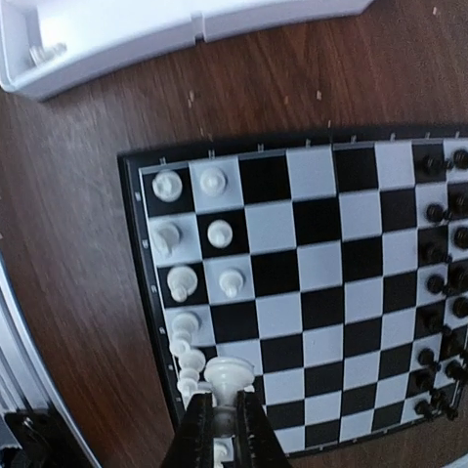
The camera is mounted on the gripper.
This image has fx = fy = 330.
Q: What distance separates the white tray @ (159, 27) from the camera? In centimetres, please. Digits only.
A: 17
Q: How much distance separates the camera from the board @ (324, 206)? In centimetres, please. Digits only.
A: 21
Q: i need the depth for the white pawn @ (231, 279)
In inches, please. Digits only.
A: 9
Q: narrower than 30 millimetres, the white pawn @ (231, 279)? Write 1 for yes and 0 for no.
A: 1
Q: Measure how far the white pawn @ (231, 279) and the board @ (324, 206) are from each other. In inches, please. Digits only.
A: 3
